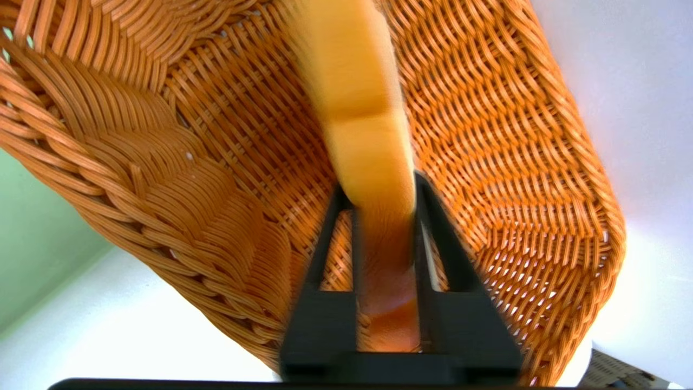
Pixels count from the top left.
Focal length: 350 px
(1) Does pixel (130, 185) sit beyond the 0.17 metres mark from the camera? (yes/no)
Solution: no
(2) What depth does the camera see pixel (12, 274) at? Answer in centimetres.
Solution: approximately 15.7 centimetres
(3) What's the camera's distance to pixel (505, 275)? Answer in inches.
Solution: approximately 9.7 inches
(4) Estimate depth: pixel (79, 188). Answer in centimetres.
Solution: approximately 9.7 centimetres
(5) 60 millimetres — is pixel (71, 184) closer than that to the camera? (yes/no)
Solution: no
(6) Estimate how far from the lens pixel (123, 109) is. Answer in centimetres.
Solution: approximately 12.8 centimetres
